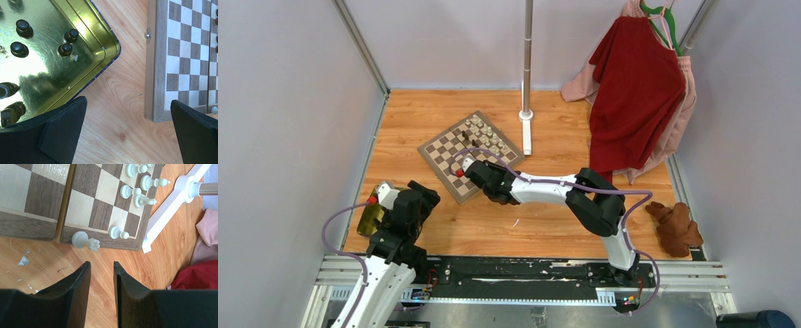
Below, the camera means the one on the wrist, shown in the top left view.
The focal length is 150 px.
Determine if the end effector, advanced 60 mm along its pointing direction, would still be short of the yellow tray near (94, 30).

Yep.

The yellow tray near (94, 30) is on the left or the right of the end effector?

Left.

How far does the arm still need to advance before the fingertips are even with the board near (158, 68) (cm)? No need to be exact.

About 9 cm.

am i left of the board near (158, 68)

Yep.

